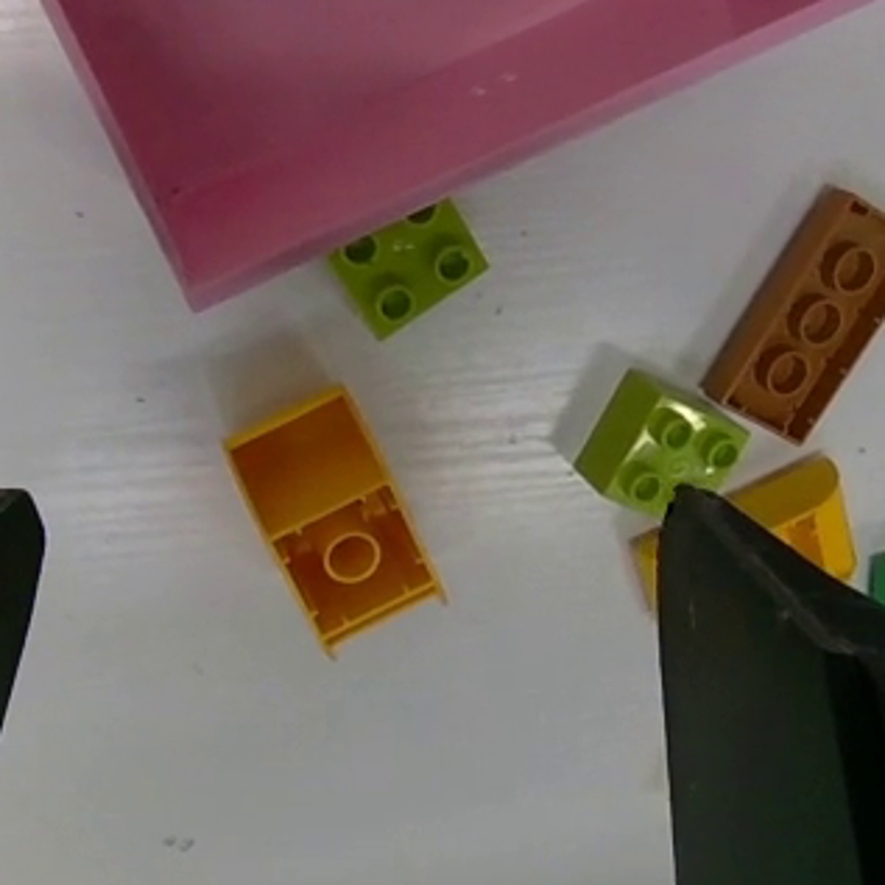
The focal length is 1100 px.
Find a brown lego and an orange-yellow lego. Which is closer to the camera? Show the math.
Brown lego: pixel (847, 263), depth: about 29.4 cm
Orange-yellow lego: pixel (308, 470), depth: about 25.0 cm
Compare the depths: 25.0 < 29.4
Closer: orange-yellow lego
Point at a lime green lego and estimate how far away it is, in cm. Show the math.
Position in the image: (400, 269)
Edges: (352, 300), (467, 230)
Size in pixels = sqrt((467 - 352)^2 + (300 - 230)^2) = 135 px
Physical size: about 3.1 cm
Depth = focal length * physical size / size in pixels = 1100 * 3.1 / 135 = 25.3 cm
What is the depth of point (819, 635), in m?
0.091
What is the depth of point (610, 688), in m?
0.334
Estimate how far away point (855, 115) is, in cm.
28.2
